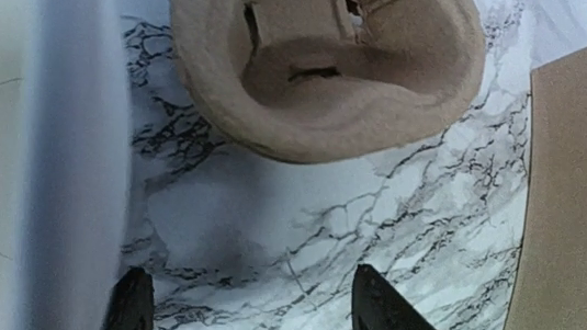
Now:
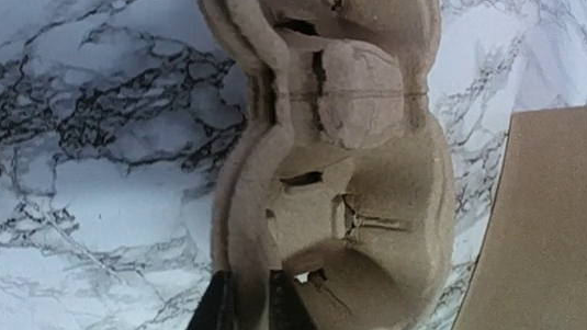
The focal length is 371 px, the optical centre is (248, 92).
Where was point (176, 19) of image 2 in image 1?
out of view
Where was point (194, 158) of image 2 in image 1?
[156, 142]
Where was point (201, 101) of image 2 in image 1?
[159, 77]
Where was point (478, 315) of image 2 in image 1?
[533, 307]
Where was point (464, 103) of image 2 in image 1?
hidden
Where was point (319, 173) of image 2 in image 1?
moved
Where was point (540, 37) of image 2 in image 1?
out of view
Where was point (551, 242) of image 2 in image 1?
out of view
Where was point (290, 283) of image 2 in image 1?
on the gripper
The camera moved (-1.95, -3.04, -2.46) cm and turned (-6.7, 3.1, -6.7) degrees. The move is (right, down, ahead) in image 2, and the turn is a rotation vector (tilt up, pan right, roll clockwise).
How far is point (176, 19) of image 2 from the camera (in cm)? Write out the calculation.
Match in image 1: out of view, so can't triangulate
Depth ≈ 16.3 cm
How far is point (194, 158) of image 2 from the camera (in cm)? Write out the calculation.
Match in image 1: (156, 142)
Lens distortion: small
Corrected for the turn = (156, 142) rotated by (6.7, -3.1, 6.7) degrees = (132, 87)
Shift in y = 87 - 158 = -71 px
Pixels from centre = 87 - 92 = -5 px
Depth = (focal length * move down - pixels from centre * move ahead) / shift = (371 * (-3.04) - (-5) * (-2.46)) / (-71) = (-1127.84 - 12.3) / (-71) = -1140.14 / (-71) = 16.1 cm
